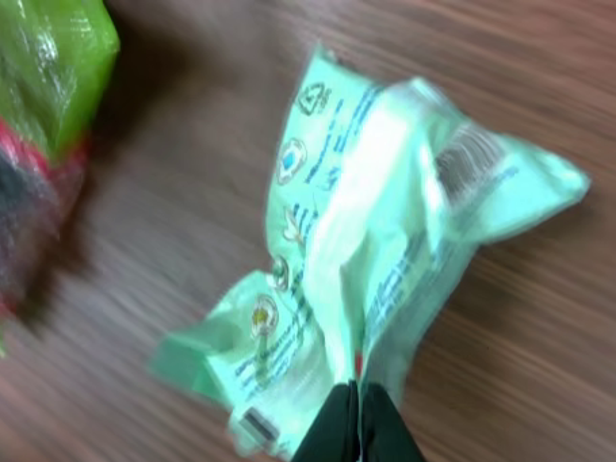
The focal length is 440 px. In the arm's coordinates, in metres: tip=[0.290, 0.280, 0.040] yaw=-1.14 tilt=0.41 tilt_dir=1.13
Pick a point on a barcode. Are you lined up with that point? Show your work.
Barcode: pixel (469, 157)
Spot straight below the gripper: (402, 329)
Error right in the image: about 0.021 m
Error up in the image: about 0.054 m
Image right, in the arm's axes = (cos(yaw), sin(yaw)) = (cos(-1.14), sin(-1.14)) = (0.418, -0.909)
Image up, in the arm's axes = (-sin(yaw), cos(yaw)) = (0.909, 0.418)
Move = error right * image right + error up * image up = 0.021 * (0.418, -0.909) + 0.054 * (0.909, 0.418) = (0.058, 0.003) m
Goal = tip + move = (0.290, 0.280) + (0.058, 0.003) = (0.348, 0.283) m
Length of the move = sqrt(0.058^2 + 0.003^2) = 0.058 m
Lined up (within 0.02 m)? 0.058 >= 0.02, so no
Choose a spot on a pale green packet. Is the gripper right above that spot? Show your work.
Pale green packet: pixel (404, 187)
Spot straight below the gripper: (402, 329)
Error right in the image: about 0.005 m
Error up in the image: about 0.046 m
Image right, in the arm's axes = (cos(yaw), sin(yaw)) = (cos(-1.14), sin(-1.14)) = (0.418, -0.909)
Image up, in the arm's axes = (-sin(yaw), cos(yaw)) = (0.909, 0.418)
Move = error right * image right + error up * image up = 0.005 * (0.418, -0.909) + 0.046 * (0.909, 0.418) = (0.044, 0.015) m
Goal = tip + move = (0.290, 0.280) + (0.044, 0.015) = (0.334, 0.295) m
Length of the move = sqrt(0.044^2 + 0.015^2) = 0.046 m
Lined up (within 0.02 m)? 0.046 >= 0.02, so no
